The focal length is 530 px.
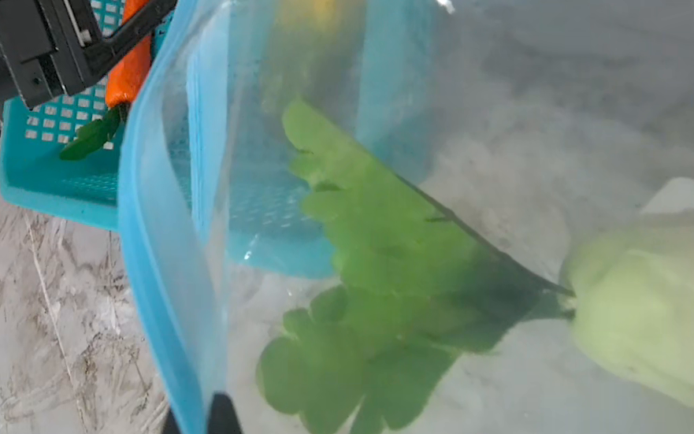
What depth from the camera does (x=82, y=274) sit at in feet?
1.568

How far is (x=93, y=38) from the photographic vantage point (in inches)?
8.14

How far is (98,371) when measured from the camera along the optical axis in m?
0.452

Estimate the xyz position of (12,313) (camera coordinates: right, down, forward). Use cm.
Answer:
(-38.2, 11.1, 56.1)

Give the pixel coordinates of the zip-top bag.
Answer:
(684, 23)

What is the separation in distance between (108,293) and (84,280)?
0.141 feet

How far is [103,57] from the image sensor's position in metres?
0.208

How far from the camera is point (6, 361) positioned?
0.562 metres

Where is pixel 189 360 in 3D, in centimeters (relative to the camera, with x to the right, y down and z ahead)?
(-2.6, 2.2, 8.6)

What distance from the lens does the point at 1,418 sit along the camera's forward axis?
55.9 cm

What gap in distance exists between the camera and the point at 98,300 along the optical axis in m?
0.459

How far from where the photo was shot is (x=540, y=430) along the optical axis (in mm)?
265
